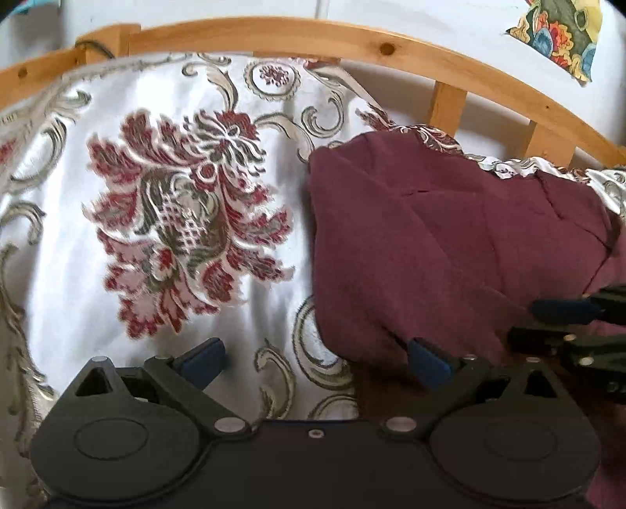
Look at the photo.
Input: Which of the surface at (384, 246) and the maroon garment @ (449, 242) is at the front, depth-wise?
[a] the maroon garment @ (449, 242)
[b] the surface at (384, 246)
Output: b
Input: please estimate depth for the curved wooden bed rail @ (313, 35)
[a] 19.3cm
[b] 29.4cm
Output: b
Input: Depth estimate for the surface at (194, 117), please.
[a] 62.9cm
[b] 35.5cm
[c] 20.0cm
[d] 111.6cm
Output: c
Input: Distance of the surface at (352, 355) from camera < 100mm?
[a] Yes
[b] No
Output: b
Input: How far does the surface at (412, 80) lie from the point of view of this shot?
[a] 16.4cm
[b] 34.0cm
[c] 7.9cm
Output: b
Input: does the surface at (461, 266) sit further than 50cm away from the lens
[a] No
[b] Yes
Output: a
